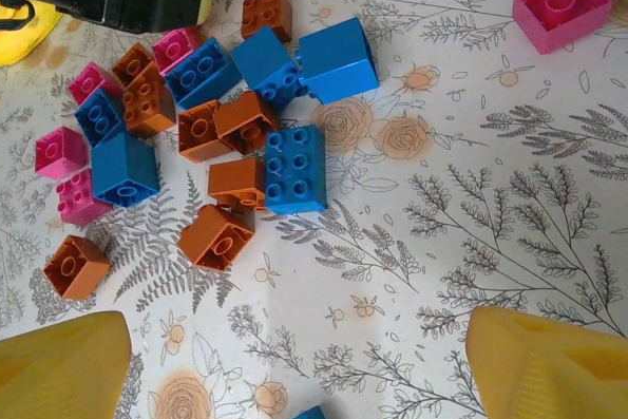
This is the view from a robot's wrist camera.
* **Euclidean distance to the blue brick seen at (296, 151) from fingertips (cm):** 15.6
* **fingertip move to the pink brick seen at (563, 6) (cm; positive means left and up and forward):** -13.9, 6.0, 15.6
